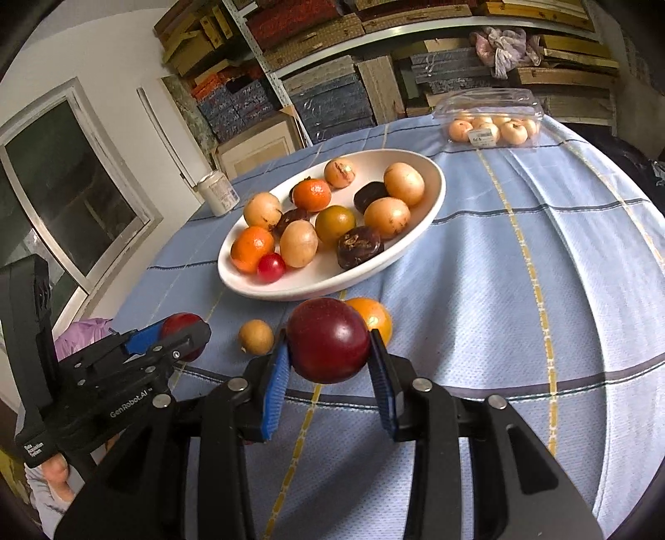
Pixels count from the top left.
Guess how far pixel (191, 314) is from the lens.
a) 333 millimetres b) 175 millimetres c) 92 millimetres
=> b
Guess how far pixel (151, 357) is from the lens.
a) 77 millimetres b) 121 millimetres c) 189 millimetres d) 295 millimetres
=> b
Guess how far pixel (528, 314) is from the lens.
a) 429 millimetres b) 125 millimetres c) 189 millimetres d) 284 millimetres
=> b
